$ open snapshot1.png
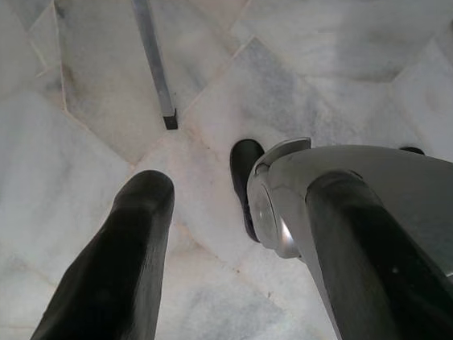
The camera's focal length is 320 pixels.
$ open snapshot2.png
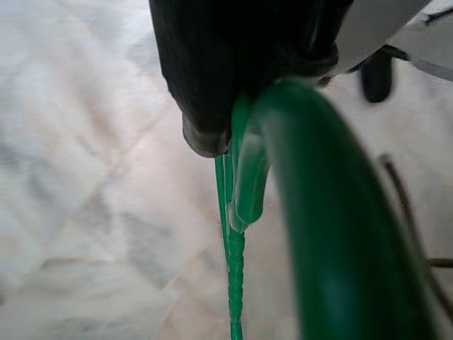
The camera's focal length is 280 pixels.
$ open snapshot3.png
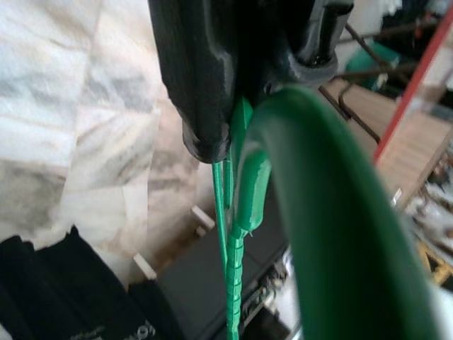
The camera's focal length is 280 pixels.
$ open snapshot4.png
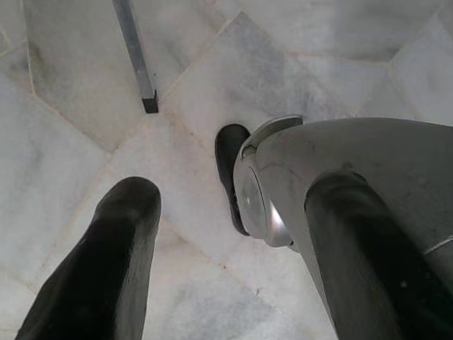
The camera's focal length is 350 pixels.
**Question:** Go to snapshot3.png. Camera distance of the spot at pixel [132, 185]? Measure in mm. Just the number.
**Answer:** 1223

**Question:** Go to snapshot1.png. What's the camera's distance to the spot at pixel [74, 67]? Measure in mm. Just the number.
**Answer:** 577

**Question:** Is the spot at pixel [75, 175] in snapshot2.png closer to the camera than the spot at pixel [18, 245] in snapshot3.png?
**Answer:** yes

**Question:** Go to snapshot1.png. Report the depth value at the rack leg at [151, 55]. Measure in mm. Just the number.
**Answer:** 446

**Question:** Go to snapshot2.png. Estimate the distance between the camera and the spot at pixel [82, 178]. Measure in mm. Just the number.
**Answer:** 613

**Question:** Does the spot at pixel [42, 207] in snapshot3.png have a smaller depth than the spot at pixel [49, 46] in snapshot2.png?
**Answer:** no

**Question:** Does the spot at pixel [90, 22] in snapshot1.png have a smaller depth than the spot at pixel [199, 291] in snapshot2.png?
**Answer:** yes

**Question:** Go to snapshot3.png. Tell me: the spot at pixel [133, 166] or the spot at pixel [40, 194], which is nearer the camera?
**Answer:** spot at pixel [40, 194]

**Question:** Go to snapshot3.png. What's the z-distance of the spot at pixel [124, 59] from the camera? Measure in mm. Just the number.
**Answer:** 873

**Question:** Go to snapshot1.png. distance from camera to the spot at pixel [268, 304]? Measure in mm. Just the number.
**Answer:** 613

